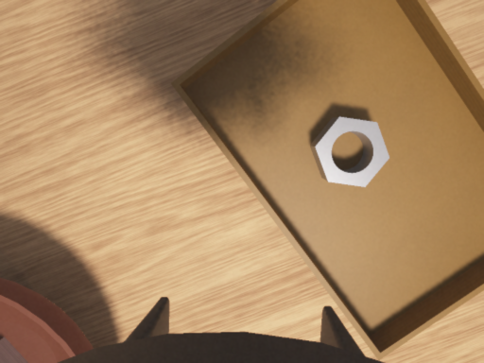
1. Looking at this wrist-camera photo, should the end effector go up or down to be pointed right at the nut? Reply in plain English.
Head up to aim at the nut.
2. need to line the fingers up with the tray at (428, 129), which way, left or right? Reply in plain English.
I'm going with right.
3. What is the fingertip distance to the spot at (201, 138)? Reply in plain English.
The gap is 0.153 meters.
4. the move, not forward, that aims the claw at the spot at (309, 324)? Reply in plain English.
Needs 0.041 meters right and 0.074 meters down to point at the spot at (309, 324).
5. How far to the left or right of where the gripper is pointing is the nut? Reply in plain English.
Approximately 0.072 meters right.
6. Which way, up or down in its own camera frame, should the end effector shift to point directly at the tray? Reply in plain English.
Go up to aim at the tray.
7. In image terms, is the spot at (348, 268) left of the end effector? Return a boolean.
False
